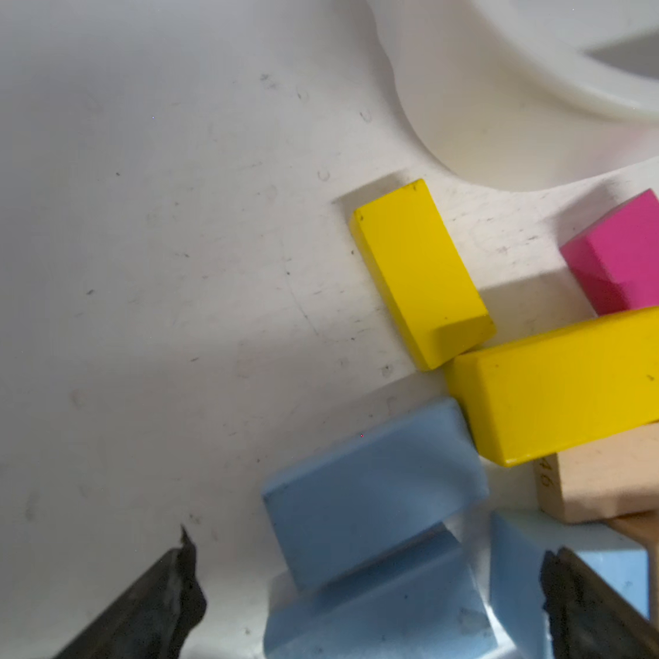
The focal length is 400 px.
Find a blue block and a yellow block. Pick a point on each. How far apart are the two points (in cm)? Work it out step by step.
Blue block: pixel (370, 493), depth ≈ 11.0 cm
Yellow block: pixel (409, 252), depth ≈ 11.7 cm
Offset in the image plane ≈ 6.5 cm
Depth offset = 11.7 − 11.0 = 0.7 cm
Straight-line distance = √(offset in the image plane² + depth offset²) = √(6.5² + 0.7²) = 6.5 cm
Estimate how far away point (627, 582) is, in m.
0.10
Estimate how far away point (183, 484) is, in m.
0.12
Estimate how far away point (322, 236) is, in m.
0.13
